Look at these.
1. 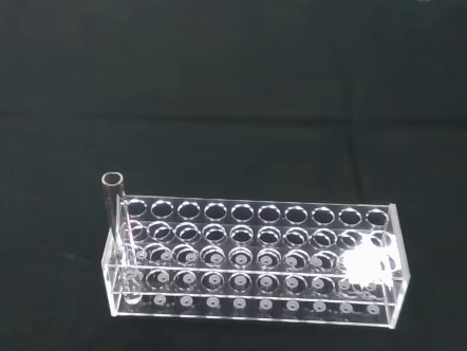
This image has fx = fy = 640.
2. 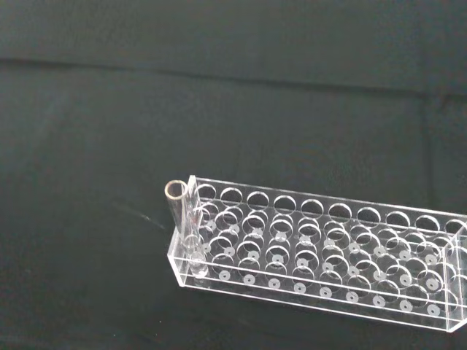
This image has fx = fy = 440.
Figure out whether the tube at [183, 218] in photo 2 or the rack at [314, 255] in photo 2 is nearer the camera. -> tube
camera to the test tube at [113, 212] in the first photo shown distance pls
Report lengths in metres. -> 0.504
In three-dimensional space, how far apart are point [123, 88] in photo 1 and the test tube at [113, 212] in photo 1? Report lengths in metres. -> 0.351
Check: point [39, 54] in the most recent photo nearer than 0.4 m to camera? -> no
